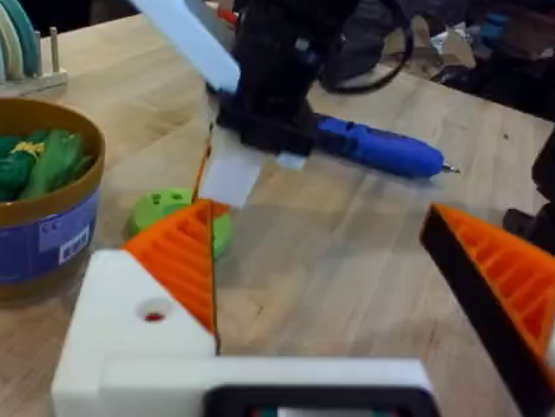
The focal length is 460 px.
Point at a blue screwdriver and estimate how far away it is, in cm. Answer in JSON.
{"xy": [382, 150], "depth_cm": 55.5}
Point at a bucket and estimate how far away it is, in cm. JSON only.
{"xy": [1, 247], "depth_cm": 28.6}
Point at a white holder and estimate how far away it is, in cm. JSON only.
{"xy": [52, 79], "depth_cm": 60.1}
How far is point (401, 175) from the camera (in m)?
0.574
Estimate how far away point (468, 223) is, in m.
0.151
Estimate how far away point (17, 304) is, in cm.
33.1
